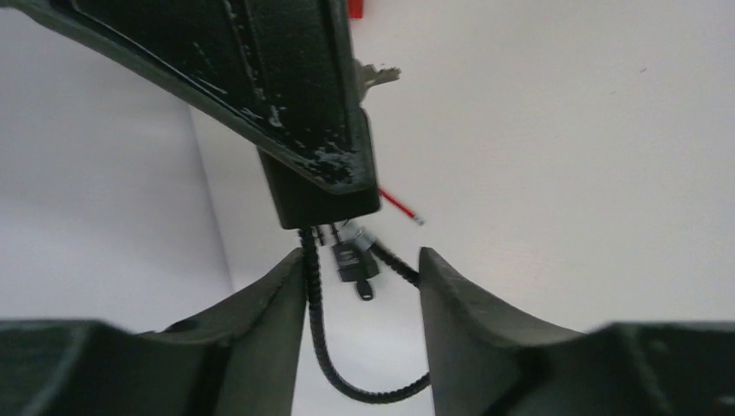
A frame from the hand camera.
lens-to-surface at (575, 158) distance	31 cm
depth reading for the surface at (136, 219)	54 cm
the surface at (183, 118) range from camera	59 cm
spatial distance the surface at (183, 118) to the surface at (575, 158)	56 cm
viewer distance to the surface at (150, 324)	56 cm
